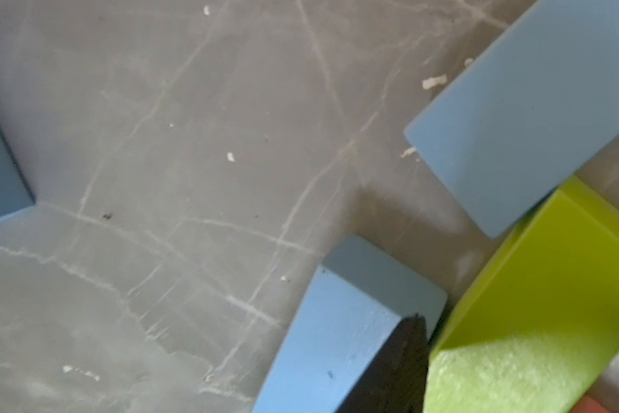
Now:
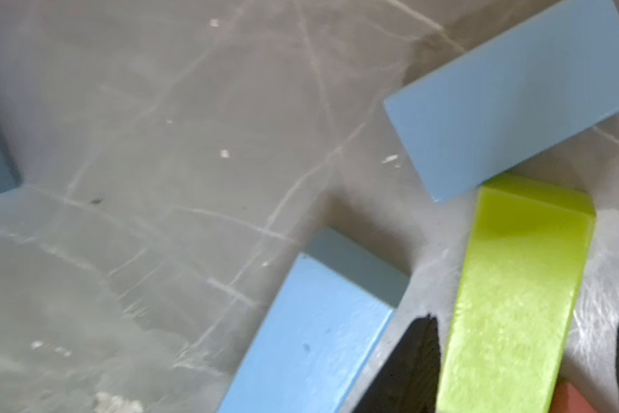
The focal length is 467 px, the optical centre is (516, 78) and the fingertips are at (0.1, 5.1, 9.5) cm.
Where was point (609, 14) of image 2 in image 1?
out of view
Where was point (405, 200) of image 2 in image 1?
[429, 199]
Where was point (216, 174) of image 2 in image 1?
[225, 180]
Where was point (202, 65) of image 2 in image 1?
[198, 60]
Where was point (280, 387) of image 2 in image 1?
out of view
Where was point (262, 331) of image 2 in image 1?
[282, 353]
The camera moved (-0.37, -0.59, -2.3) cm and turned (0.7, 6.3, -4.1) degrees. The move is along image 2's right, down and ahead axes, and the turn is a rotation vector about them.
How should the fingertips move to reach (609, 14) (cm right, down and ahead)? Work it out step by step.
Match in image 1: out of view, so can't triangulate
Depth ~ 11.1 cm
Right of the camera = (x - centre x) * depth / focal length = (609 - 516) * 11.1 / 467 = 2.2 cm
Down from the camera = (y - centre y) * depth / focal length = (14 - 78) * 11.1 / 467 = -1.5 cm
From the fingertips = (right, down, depth) - fingertips = (2.2, -1.5, 11.1) - (0.1, 5.1, 9.5) = (2.1, -6.6, 1.6) cm
Would the fingertips close on that exact spot? no
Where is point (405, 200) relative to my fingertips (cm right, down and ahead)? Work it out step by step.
Match in image 1: (429, 199)
Lens distortion: small
Without the rotation = (429, 199) rotated by (-0.7, -6.3, 4.1) degrees = (365, 200)
Disparity in x = 365 - 405 = -40 px
Pixels from centre = 365 - 516 = -151 px
Depth = (focal length * move right - pixels from centre * move ahead) / disparity = (467 * (-0.37) - (-151) * (-2.3)) / (-40) = (-172.79 - 347.3) / (-40) = -520.09 / (-40) = 13.0 cm
Right of the camera ~ -3.1 cm
Down from the camera ~ 3.2 cm
From the fingertips = (right, down, depth) - fingertips = (-3.1, 3.2, 13.0) - (0.1, 5.1, 9.5) = (-3.2, -1.9, 3.5) cm
Would the fingertips close on that exact spot? no
